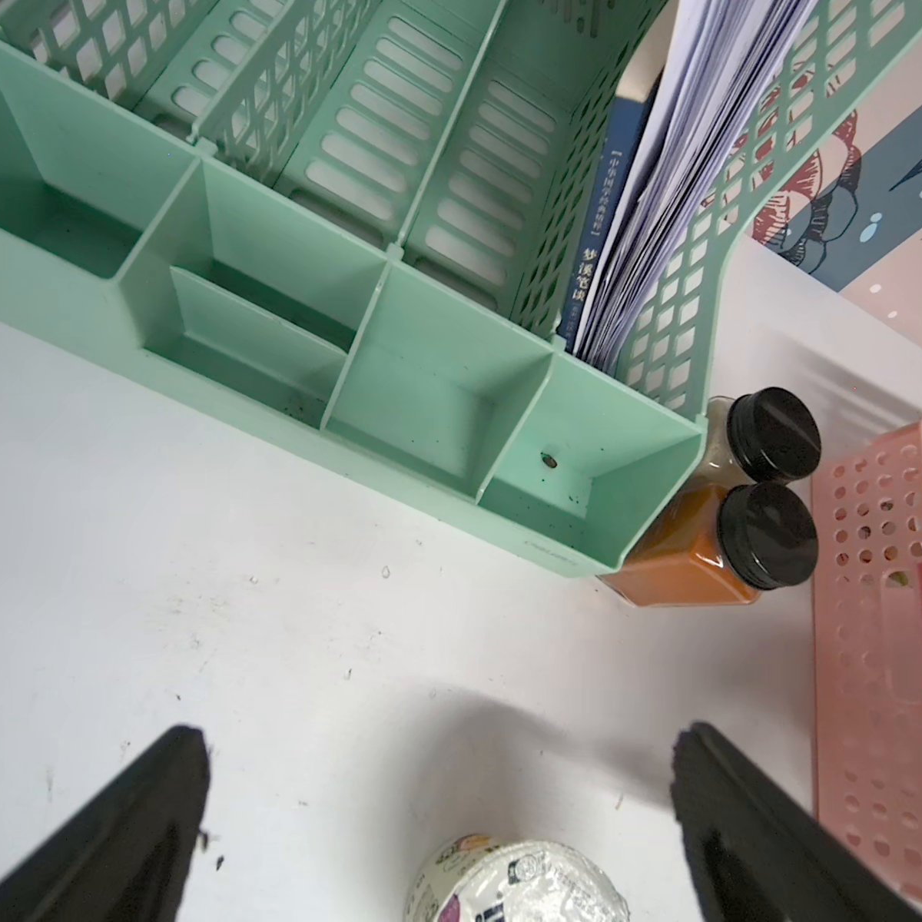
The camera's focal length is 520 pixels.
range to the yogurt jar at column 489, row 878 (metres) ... 0.193
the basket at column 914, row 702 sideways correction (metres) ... 0.252 right
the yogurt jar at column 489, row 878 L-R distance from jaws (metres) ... 0.018 right
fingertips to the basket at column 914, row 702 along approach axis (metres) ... 0.126
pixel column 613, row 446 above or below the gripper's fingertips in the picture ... above
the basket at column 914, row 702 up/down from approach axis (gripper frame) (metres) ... 0.149 down
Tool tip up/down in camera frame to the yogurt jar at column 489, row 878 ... down
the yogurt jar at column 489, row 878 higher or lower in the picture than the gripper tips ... lower
